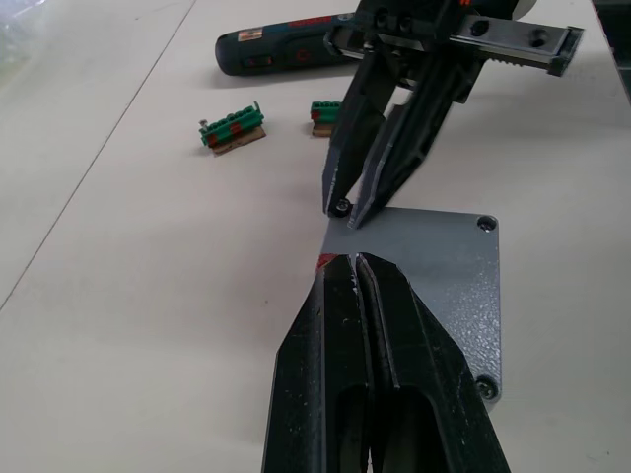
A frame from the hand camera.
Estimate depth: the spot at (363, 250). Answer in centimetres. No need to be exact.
~15 cm

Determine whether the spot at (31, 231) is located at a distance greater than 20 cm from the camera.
yes

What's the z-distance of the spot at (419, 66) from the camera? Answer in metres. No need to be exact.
~0.17 m

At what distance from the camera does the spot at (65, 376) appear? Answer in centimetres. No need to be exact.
~21 cm

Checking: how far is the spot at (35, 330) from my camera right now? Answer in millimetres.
~232 mm

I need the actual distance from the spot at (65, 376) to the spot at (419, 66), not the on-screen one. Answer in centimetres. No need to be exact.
~24 cm

